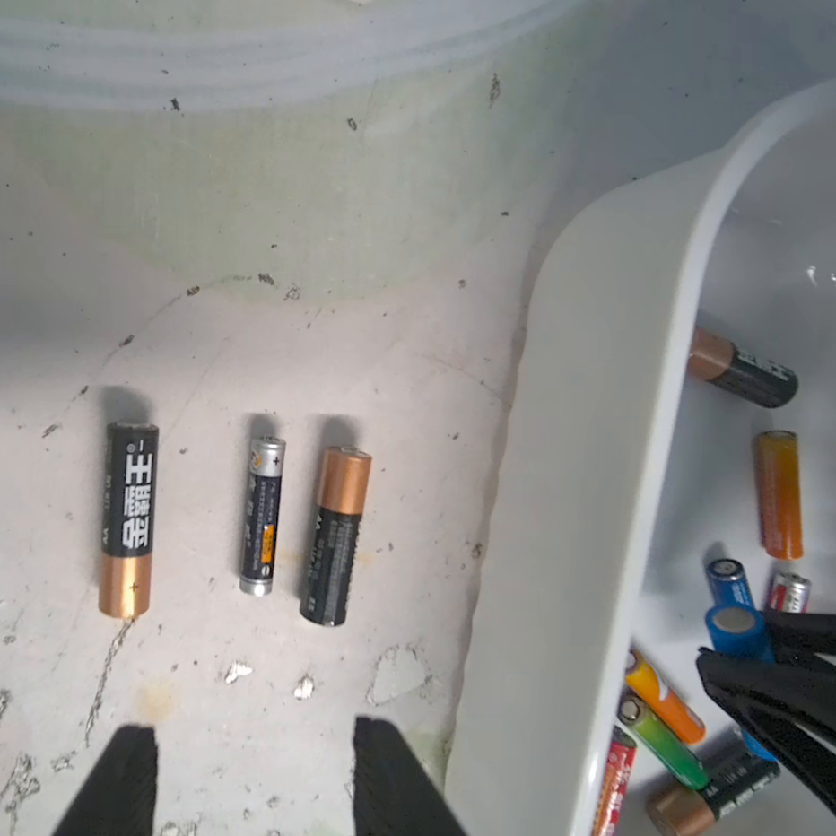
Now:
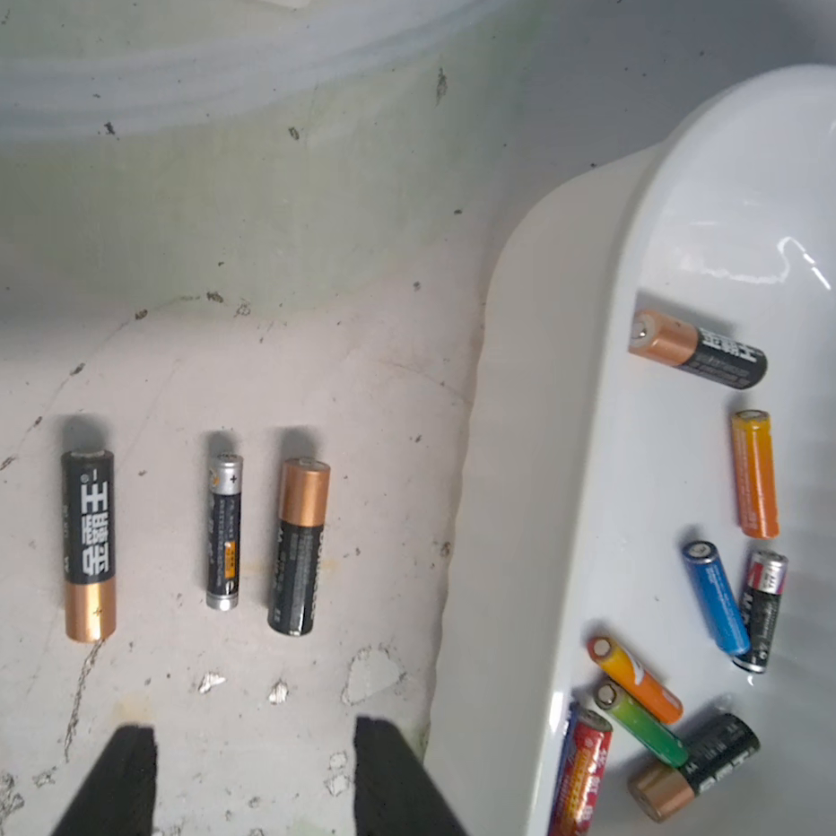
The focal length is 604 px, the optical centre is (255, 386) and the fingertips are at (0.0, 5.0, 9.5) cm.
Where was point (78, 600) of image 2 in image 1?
[114, 574]
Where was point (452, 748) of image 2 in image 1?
[482, 758]
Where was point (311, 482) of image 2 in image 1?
[353, 469]
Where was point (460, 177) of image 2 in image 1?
[509, 180]
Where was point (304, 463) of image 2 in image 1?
[346, 450]
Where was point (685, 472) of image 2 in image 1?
[712, 487]
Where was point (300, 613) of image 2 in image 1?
[334, 602]
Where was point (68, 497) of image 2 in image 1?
[112, 467]
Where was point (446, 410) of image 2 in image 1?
[484, 409]
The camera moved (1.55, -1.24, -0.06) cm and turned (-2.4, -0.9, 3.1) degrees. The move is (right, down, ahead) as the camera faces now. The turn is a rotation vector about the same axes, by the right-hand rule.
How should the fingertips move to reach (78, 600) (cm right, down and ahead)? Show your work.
Match in image 1: (114, 574)
Lens distortion: small
Corrected for the turn = (114, 574) rotated by (2.4, 0.9, -3.1) degrees = (135, 553)
Shift in x = 135 - 78 = 57 px
Pixels from centre = 135 - 255 = -120 px
Depth = (focal length * move right - pixels from centre * move ahead) / shift = (604 * 1.55 - (-120) * (-0.06)) / 57 = (936.2 - 7.2) / 57 = 929 / 57 = 16.3 cm
Right of the camera ~ -4.7 cm
Down from the camera ~ 5.4 cm
Offset = (right, down, depth) - fingertips = (-4.7, 5.4, 16.3) - (0.0, 5.0, 9.5) = (-4.7, 0.4, 6.8) cm
Between the fingers? no
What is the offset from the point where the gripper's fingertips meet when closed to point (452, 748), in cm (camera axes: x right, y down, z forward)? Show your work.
Match in image 1: (482, 758)
Lens distortion: small
Corrected for the turn = (482, 758) rotated by (2.4, 0.9, -3.1) degrees = (506, 713)
Shift in x = 506 - 452 = 54 px
Pixels from centre = 506 - 255 = 251 px
Depth = (focal length * move right - pixels from centre * move ahead) / shift = (604 * 1.55 - 251 * (-0.06)) / 54 = (936.2 - (-15.06)) / 54 = 951.26 / 54 = 17.6 cm
Right of the camera ~ 5.8 cm
Down from the camera ~ 9.8 cm
Offset = (right, down, depth) - fingertips = (5.8, 9.8, 17.6) - (0.0, 5.0, 9.5) = (5.8, 4.8, 8.1) cm
Between the fingers? no
